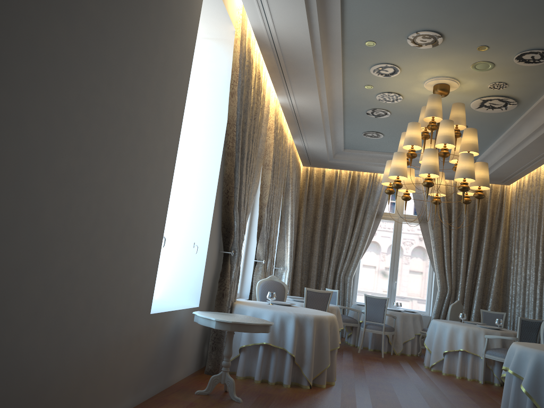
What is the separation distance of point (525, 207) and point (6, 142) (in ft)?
34.9

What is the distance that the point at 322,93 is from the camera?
24.1ft

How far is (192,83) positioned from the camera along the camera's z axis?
19.3 feet

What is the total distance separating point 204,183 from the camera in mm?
5637

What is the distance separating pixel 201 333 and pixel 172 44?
3.32 m

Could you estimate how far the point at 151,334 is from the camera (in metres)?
4.13

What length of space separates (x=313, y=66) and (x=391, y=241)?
1286 centimetres

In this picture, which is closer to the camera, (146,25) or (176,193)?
(146,25)

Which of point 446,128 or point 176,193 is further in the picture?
point 446,128

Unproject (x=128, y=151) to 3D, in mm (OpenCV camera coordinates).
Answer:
(-1027, -375, 3380)

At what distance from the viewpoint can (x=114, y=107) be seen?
10.2 feet

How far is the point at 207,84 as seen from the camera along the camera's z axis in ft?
19.2

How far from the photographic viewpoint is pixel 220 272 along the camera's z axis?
6141 millimetres

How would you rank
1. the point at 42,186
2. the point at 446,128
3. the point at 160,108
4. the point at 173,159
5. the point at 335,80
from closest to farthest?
1. the point at 42,186
2. the point at 160,108
3. the point at 173,159
4. the point at 446,128
5. the point at 335,80

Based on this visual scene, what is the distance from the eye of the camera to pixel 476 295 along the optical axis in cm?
1082

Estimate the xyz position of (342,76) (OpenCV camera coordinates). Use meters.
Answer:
(1.07, -1.93, 7.14)

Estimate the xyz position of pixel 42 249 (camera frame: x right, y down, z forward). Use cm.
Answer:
(-124, 25, 255)

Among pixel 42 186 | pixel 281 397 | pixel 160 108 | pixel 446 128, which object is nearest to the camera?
pixel 42 186

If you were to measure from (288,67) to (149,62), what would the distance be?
3.24 meters

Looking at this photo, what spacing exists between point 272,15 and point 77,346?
3939 millimetres

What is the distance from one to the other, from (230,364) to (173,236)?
1683mm

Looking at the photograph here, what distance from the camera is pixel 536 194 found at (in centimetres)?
974

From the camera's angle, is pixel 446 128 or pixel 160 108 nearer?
pixel 160 108
